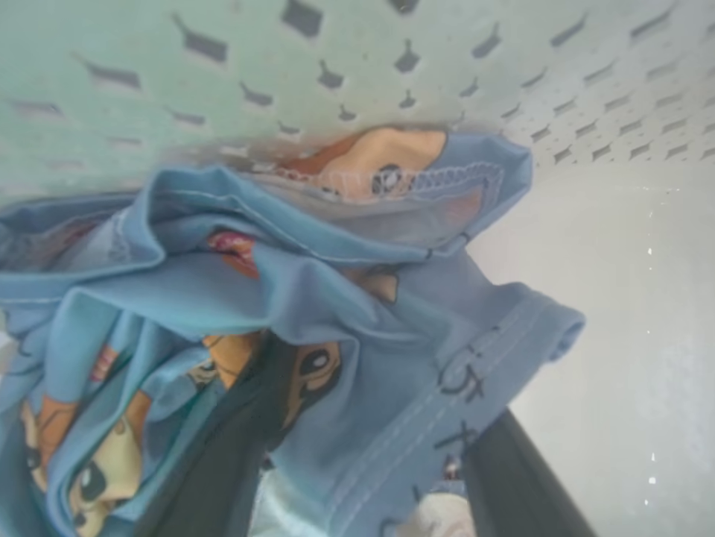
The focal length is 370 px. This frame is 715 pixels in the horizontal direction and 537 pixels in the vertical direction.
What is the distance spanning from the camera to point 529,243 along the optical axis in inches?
5.02

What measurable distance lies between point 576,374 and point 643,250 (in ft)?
0.169

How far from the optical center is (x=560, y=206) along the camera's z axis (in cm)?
12.3

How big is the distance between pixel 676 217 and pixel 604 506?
11.8 centimetres

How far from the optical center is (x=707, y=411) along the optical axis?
13.0 centimetres

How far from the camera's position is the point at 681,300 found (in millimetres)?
124

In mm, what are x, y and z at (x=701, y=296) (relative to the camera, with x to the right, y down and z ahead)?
(123, 10, 122)

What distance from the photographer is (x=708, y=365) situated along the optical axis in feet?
0.415

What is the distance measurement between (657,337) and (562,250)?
0.049 metres

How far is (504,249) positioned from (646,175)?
0.051 metres

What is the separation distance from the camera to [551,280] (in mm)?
130

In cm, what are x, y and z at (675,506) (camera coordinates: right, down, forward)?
(12.8, 9.6, 13.8)

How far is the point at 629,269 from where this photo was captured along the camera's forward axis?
0.124m

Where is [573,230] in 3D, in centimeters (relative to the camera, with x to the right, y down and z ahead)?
(7.5, -1.3, 12.4)

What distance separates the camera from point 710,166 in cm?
10.4

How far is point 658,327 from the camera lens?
0.417 feet

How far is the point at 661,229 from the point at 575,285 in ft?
0.112
